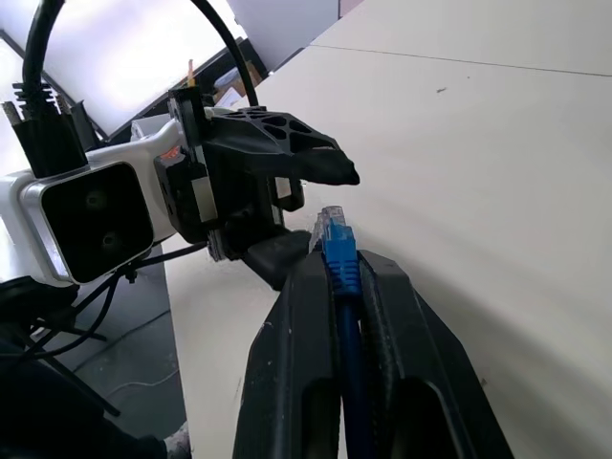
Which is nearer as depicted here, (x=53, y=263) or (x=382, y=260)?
(x=382, y=260)

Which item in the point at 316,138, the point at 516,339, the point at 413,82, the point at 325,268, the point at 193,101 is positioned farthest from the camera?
the point at 413,82

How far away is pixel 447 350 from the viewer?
6.3cm

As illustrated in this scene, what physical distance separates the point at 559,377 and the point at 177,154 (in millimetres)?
193

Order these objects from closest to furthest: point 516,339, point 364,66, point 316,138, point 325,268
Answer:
1. point 325,268
2. point 316,138
3. point 516,339
4. point 364,66

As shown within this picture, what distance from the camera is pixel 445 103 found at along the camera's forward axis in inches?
13.39

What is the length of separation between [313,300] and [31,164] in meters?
0.138

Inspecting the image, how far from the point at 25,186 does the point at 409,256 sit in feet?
0.684

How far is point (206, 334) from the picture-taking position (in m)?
0.310

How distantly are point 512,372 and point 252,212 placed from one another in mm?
141

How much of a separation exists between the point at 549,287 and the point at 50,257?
0.232 metres

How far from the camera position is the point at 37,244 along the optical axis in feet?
0.500

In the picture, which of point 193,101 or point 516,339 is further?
point 516,339

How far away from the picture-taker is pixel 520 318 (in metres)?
0.187

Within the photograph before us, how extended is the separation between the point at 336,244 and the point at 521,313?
0.144 meters

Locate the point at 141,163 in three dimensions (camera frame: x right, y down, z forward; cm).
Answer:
(-7.3, -3.0, 17.0)

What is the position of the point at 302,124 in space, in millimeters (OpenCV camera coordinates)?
(0, -37, 132)

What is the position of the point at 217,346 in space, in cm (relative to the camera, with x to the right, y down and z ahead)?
(-6.5, 9.1, 29.2)

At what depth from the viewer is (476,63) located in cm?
35.7

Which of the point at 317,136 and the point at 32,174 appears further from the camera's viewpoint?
the point at 32,174

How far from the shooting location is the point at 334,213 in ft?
0.351

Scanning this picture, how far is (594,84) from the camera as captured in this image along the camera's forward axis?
26.1 cm

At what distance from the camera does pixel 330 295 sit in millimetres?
73
